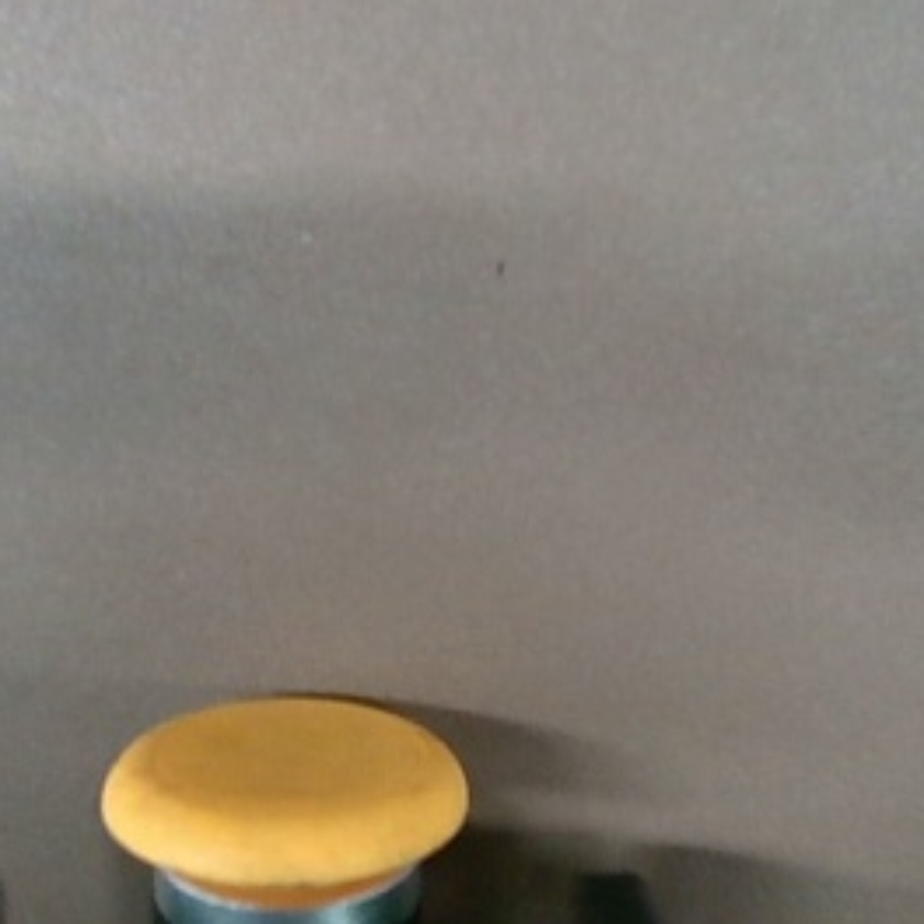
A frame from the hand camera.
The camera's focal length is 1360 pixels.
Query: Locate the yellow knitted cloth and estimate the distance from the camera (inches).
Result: Not in view
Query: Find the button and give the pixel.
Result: x=285, y=796
